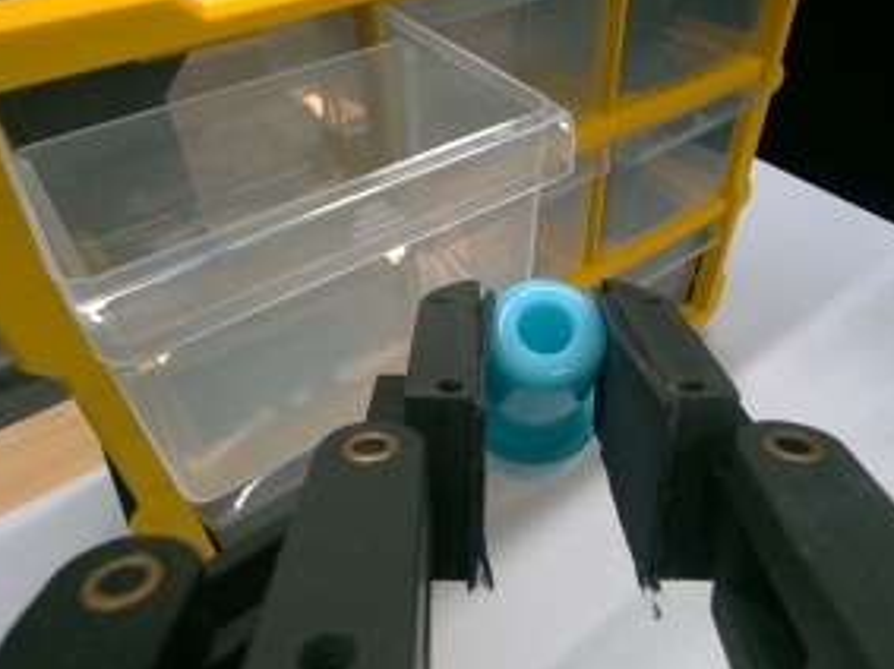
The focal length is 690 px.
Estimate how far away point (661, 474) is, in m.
0.08
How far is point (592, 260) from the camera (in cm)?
39.2
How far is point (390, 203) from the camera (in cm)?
14.7
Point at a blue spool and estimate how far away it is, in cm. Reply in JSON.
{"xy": [544, 377], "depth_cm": 9.5}
